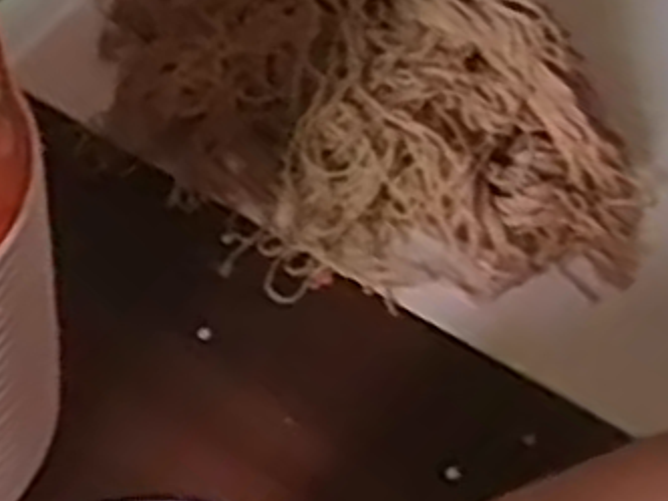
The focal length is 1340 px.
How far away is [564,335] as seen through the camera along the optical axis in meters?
0.647

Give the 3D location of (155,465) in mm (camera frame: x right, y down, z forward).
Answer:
(-78, 93, 584)

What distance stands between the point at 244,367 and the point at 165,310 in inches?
1.80

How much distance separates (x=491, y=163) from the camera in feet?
2.181

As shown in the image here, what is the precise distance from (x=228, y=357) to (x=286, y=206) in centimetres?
9.0

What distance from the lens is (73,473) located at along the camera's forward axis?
1.885 feet

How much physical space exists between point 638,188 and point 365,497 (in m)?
0.224

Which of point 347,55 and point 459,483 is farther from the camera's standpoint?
point 347,55

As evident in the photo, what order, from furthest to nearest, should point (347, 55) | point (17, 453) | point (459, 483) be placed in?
1. point (347, 55)
2. point (459, 483)
3. point (17, 453)

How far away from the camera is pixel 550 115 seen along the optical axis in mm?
674

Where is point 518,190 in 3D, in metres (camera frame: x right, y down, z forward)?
(0.090, -0.030, 0.663)

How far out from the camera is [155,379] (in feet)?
1.968

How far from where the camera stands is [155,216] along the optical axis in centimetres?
64.6

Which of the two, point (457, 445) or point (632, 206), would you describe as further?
point (632, 206)

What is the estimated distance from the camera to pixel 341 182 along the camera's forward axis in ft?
2.129

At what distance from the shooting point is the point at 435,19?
676mm

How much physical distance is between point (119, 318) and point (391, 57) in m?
0.189

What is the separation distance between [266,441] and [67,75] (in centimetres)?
24.6

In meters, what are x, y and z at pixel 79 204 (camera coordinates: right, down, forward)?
(-0.122, -0.022, 0.632)

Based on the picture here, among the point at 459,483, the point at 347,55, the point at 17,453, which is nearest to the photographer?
the point at 17,453

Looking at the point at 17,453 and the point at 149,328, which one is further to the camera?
the point at 149,328

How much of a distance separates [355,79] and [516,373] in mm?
159

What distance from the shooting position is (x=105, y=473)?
1.898 feet
